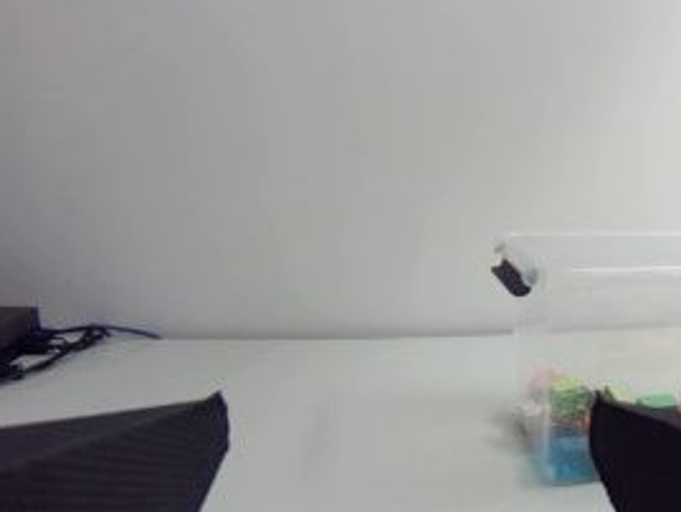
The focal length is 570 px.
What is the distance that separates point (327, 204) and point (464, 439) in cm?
40.2

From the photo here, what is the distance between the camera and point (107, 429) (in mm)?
72

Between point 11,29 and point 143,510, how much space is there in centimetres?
95.8

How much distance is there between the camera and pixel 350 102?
76.3cm

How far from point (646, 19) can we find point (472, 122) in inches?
12.51

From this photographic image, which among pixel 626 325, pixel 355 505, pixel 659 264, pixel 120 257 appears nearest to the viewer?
pixel 626 325

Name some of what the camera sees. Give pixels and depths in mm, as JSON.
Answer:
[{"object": "container", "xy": [664, 302], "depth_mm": 354}]

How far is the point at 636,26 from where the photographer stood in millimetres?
709

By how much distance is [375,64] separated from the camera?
0.751 m

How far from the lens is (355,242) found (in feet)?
2.616

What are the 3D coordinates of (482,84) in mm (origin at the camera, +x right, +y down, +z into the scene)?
(190, -236, 745)

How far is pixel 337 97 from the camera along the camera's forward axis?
0.763 m

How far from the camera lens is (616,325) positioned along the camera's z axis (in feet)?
1.192

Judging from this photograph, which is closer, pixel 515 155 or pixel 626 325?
pixel 626 325

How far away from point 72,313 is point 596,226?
81.4 cm

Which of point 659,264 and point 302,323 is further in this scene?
point 302,323

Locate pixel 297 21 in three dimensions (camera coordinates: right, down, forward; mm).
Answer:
(-65, -323, 747)

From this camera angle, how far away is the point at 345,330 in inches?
32.29
